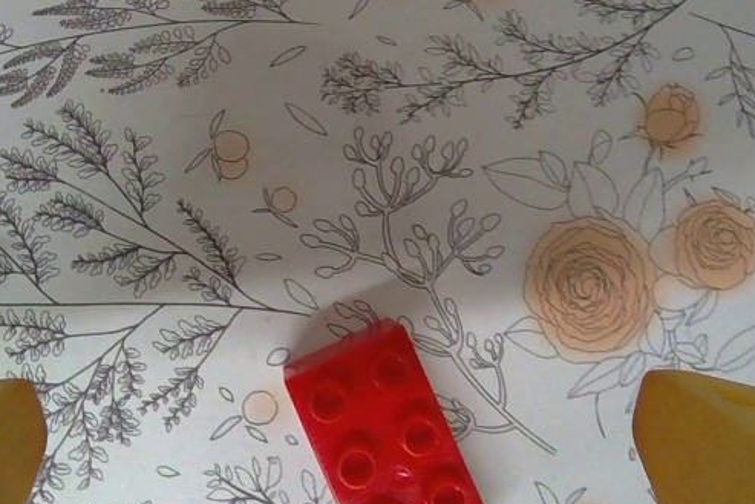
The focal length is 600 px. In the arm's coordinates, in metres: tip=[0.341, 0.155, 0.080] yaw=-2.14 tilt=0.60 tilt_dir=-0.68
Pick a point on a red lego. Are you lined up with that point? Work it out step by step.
Red lego: at (382, 440)
Where the gripper would land, going straight down: (324, 364)
Gap right in the image ≈ 0.014 m
Gap up in the image ≈ -0.017 m
Image right, in the arm's axes = (cos(yaw), sin(yaw)) = (cos(-2.14), sin(-2.14)) = (-0.539, -0.842)
Image up, in the arm's axes = (-sin(yaw), cos(yaw)) = (0.842, -0.539)
Move = gap right * image right + gap up * image up = 0.014 * (-0.539, -0.842) + (-0.017) * (0.842, -0.539) = (-0.022, -0.003) m
Target = tip + move = (0.341, 0.155) + (-0.022, -0.003) = (0.319, 0.152) m
Length of the move = sqrt((-0.022)^2 + (-0.003)^2) = 0.022 m
Lined up (within 0.02 m)? 0.022 >= 0.02, so no
